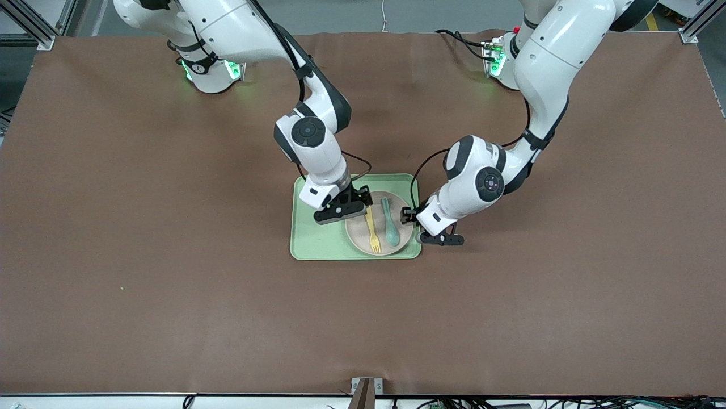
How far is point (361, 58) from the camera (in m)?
1.336
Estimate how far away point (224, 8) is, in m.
0.652
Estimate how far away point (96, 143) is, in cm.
124.5
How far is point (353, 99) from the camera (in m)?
1.276
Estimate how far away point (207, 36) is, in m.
0.678
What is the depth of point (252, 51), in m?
0.705
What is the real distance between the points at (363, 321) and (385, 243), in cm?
22.8
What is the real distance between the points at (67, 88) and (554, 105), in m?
1.548
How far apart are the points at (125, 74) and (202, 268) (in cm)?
79.4
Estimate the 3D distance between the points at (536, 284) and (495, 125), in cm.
52.6
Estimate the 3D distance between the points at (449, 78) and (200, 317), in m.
1.100
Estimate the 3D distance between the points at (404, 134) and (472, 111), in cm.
24.6
